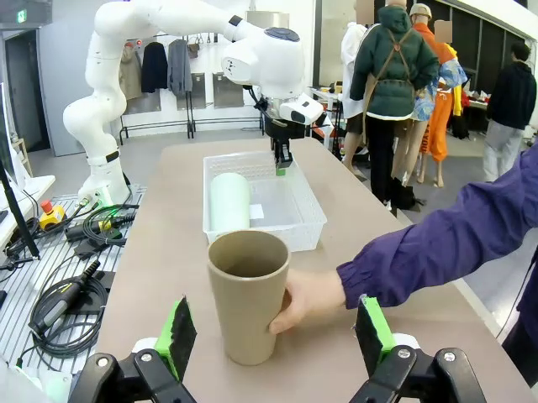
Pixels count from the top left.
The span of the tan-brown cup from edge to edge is 7.5 centimetres.
